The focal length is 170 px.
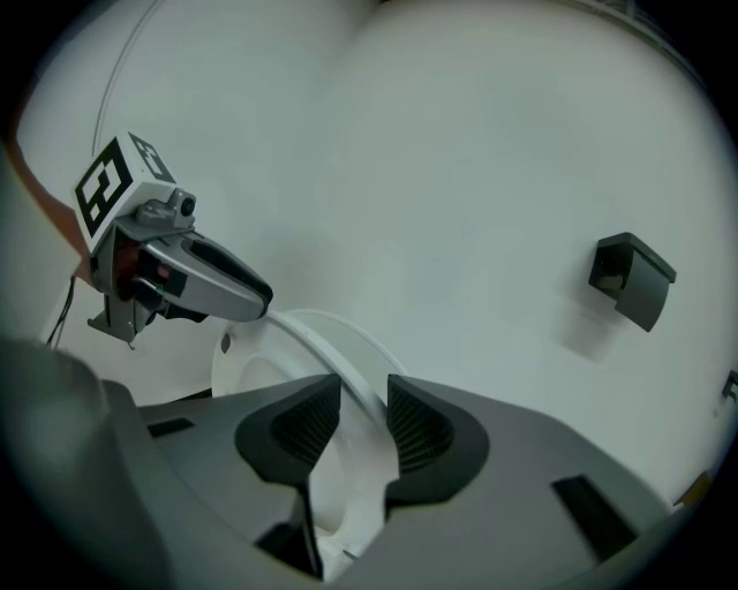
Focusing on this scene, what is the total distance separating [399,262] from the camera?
1.394 feet

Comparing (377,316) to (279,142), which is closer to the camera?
(377,316)

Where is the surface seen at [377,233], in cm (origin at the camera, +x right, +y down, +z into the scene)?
(2.9, -15.5, 45.0)

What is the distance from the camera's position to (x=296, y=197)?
592 millimetres

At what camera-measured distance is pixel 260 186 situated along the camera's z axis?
1.810ft

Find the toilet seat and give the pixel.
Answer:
(323,357)

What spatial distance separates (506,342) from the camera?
306 millimetres

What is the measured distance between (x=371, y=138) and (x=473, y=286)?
1.674 feet

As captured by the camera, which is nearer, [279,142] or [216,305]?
[216,305]

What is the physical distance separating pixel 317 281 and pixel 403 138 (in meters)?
0.507

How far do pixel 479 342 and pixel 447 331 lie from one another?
0.244 ft

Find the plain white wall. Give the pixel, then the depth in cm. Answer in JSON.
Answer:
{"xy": [461, 173], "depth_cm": 32.4}

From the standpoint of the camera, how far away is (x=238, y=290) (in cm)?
11.5

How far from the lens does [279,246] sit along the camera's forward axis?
0.646 meters

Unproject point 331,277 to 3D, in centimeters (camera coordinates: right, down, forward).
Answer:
(-11.2, -4.6, 54.4)

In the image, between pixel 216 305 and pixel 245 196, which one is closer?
pixel 216 305

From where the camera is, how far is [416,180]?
1.248 ft

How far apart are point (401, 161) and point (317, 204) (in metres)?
0.313

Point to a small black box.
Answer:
[629, 281]

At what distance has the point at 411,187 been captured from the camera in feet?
1.280
